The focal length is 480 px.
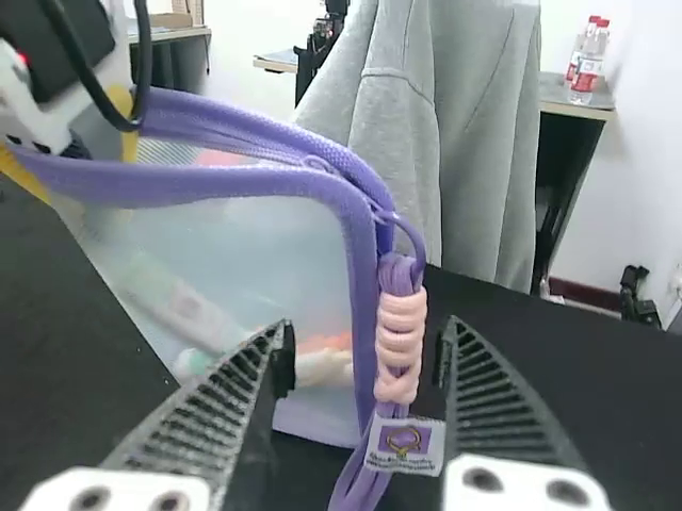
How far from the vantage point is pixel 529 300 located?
0.418 metres

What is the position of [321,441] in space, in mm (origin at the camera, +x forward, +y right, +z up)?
(287, -8, -113)

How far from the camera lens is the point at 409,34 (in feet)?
1.407

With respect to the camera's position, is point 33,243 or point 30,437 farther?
point 33,243

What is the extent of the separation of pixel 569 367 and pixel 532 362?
26 millimetres

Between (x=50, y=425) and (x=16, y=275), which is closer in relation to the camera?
(x=50, y=425)

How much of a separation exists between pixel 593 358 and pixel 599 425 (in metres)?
0.066

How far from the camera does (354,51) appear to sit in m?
0.438

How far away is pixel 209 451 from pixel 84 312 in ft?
1.054

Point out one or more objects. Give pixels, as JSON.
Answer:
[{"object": "pink zip cord", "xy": [402, 341]}]

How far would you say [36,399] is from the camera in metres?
0.293

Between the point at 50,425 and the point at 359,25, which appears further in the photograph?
the point at 359,25

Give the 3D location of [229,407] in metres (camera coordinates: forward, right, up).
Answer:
(0.098, -0.021, -0.032)

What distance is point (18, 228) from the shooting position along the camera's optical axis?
45.7 centimetres

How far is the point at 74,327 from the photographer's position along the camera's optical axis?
349 millimetres

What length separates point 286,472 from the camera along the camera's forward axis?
0.268 metres

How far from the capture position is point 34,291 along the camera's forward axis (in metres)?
0.382

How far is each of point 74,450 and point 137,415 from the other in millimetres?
36
